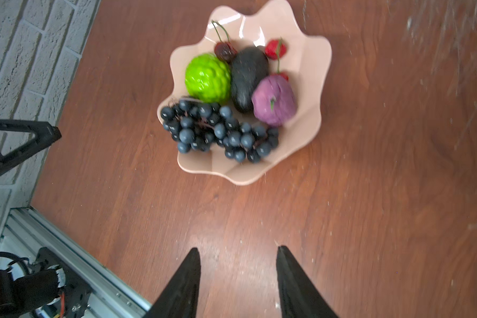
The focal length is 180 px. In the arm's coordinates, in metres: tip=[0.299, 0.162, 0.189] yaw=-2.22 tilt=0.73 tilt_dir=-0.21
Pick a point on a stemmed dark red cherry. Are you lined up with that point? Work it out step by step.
Stemmed dark red cherry: at (225, 51)
Where the gripper would land if it went straight down: (281, 213)
Gap right in the image ≈ -0.062 m
Gap up in the image ≈ 0.215 m
Image right, in the arm's axes = (cos(yaw), sin(yaw)) = (cos(-2.22), sin(-2.22)) = (-0.605, -0.797)
Image up, in the arm's axes = (-sin(yaw), cos(yaw)) = (0.797, -0.605)
Move = gap right · image right + gap up · image up = -0.062 · (-0.605, -0.797) + 0.215 · (0.797, -0.605) = (0.209, -0.081) m
Goal = tip + move = (0.299, 0.162) + (0.209, -0.081) = (0.508, 0.081) m
Length of the move = √(0.209² + (-0.081)²) = 0.224 m
Lined up (within 0.02 m)? 0.224 ≥ 0.02, so no
